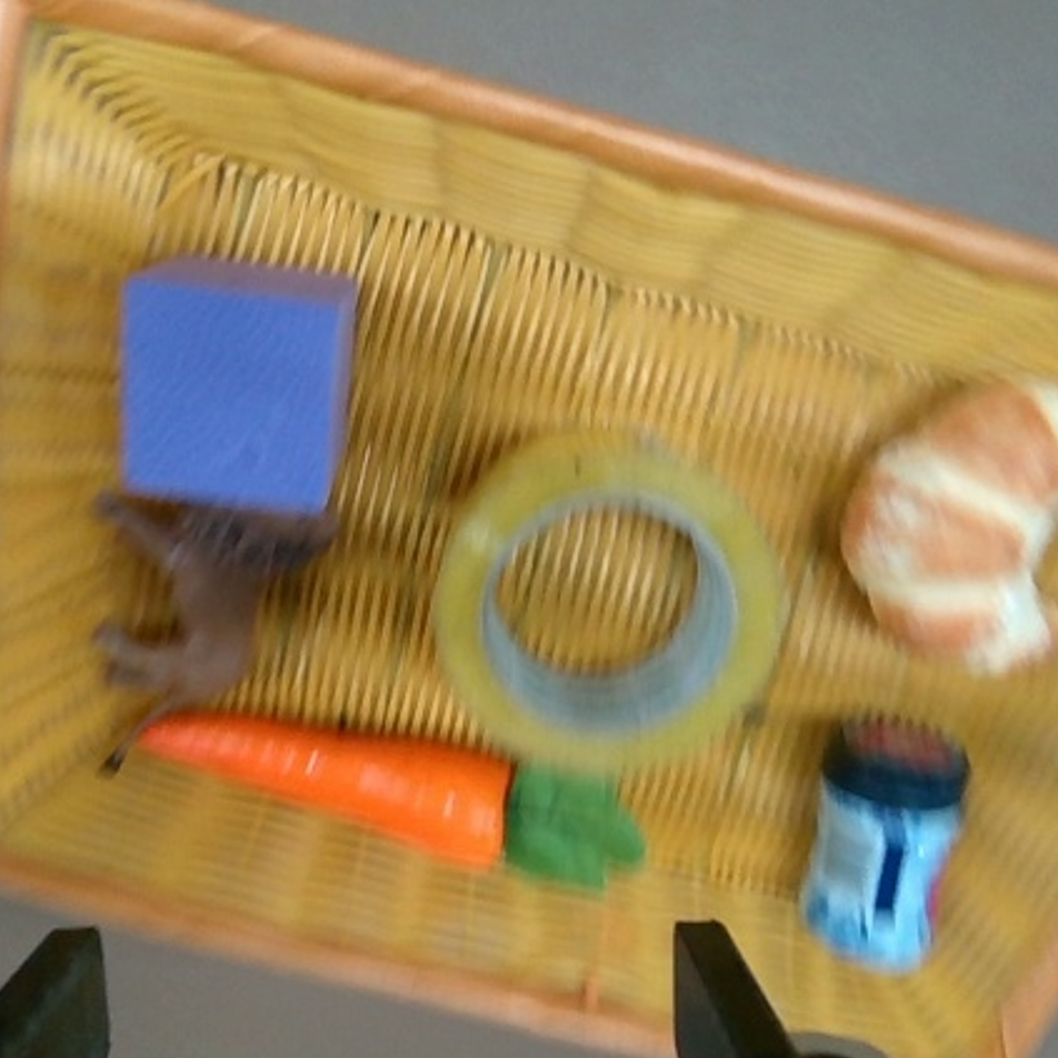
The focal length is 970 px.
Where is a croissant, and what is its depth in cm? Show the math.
Location: (954, 513)
Edge pixels: (918, 649), (1052, 384)
Size in pixels = sqrt((1052 - 918)^2 + (649 - 384)^2) = 297 px
True size: about 9.1 cm
Distance from the camera = focal length * true size / size in pixels = 970 * 9.1 / 297 = 29.7 cm
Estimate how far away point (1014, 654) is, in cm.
31.8
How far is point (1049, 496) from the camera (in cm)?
29.4
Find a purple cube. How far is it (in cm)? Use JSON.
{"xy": [236, 351], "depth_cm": 26.8}
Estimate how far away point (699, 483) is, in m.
0.299
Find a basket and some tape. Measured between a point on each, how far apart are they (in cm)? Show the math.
Basket: pixel (569, 268), depth: about 32.2 cm
Tape: pixel (641, 714), depth: about 33.4 cm
Gap in the image plane: about 15.2 cm
Depth gap = 33.4 - 32.2 = 1.2 cm
Distance = sqrt(gap in the image plane^2 + depth gap^2) = sqrt(15.2^2 + 1.2^2) = 15.2 cm
